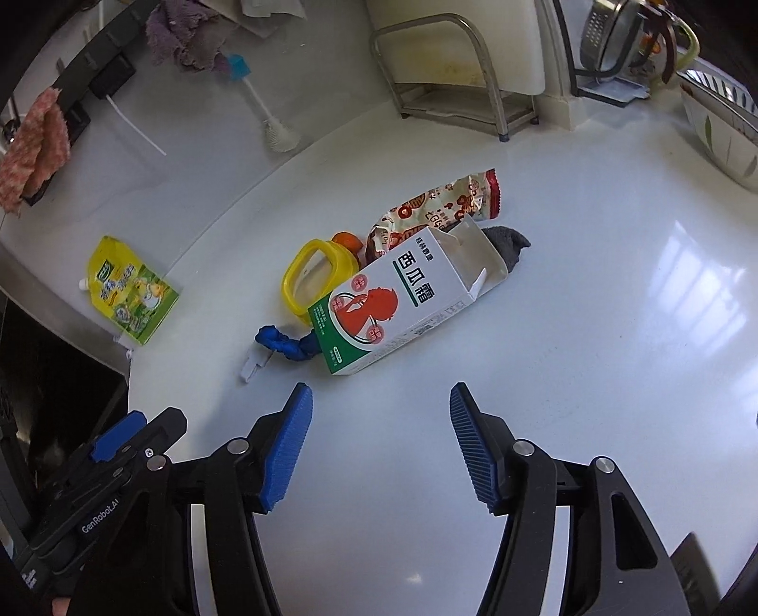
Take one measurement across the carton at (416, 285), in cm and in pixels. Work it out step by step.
Physical span ≈ 12.3 cm
Edges: (321, 348), (487, 239)
Apparent span = √((487 − 321)² + (348 − 239)²) = 199 px
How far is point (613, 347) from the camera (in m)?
0.137
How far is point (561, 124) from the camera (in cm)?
25.0
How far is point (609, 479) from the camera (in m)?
0.054
